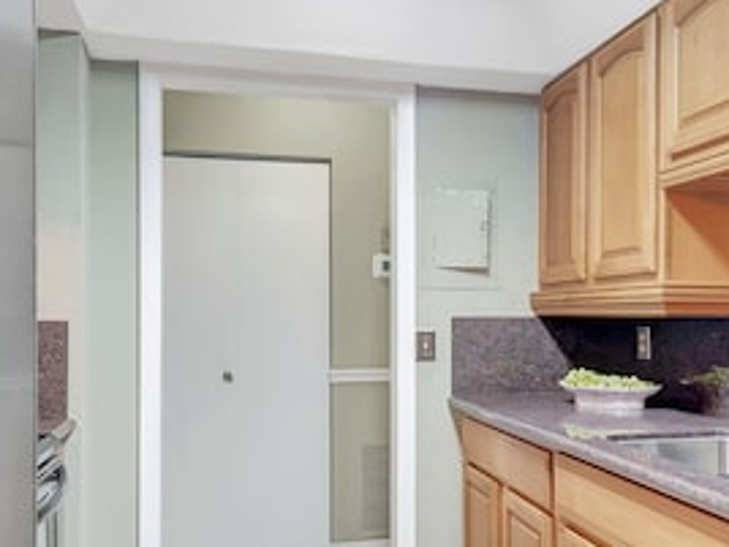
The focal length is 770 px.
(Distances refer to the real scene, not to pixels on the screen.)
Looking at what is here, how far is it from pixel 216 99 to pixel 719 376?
257 centimetres

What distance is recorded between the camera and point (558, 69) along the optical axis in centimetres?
270

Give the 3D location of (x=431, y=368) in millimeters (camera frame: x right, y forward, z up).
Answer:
(263, 2871, -365)

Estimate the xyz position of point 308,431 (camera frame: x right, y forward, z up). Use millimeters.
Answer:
(-257, 3777, -783)

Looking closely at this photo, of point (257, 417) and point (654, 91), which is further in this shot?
point (257, 417)

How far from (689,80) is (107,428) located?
210 cm

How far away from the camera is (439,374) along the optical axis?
287 centimetres

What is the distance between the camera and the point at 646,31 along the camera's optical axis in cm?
218

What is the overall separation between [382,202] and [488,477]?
174 cm

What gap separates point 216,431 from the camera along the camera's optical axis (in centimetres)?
371

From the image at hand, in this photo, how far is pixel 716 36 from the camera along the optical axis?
1.86 m

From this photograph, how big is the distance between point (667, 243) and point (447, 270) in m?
0.95

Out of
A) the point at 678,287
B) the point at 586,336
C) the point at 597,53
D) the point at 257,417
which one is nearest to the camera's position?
the point at 678,287

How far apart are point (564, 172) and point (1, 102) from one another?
2082 millimetres

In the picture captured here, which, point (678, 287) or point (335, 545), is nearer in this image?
point (678, 287)

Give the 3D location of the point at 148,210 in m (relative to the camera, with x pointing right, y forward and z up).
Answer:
(-0.71, 2.67, 0.20)

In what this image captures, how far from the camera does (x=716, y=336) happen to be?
2362mm

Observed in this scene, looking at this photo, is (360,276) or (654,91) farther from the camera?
(360,276)

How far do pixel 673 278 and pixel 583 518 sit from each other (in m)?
0.73

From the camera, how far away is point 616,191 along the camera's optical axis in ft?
7.71

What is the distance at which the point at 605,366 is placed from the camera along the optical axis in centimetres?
293

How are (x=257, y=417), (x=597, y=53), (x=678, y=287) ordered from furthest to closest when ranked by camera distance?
1. (x=257, y=417)
2. (x=597, y=53)
3. (x=678, y=287)

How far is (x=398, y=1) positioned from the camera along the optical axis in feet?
8.34
